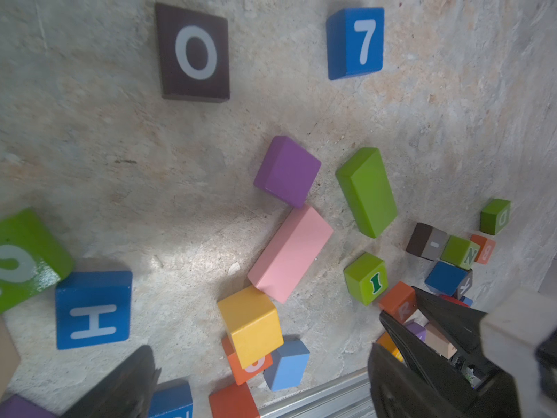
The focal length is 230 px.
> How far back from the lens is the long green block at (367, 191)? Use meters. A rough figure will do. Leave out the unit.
0.17
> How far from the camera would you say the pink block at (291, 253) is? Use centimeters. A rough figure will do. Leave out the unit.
15
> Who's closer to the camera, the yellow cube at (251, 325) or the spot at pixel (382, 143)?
yellow cube at (251, 325)
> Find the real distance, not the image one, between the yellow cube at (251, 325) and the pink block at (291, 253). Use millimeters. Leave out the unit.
46
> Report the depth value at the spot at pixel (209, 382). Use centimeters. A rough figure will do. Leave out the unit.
16
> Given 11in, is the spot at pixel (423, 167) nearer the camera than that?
Yes.
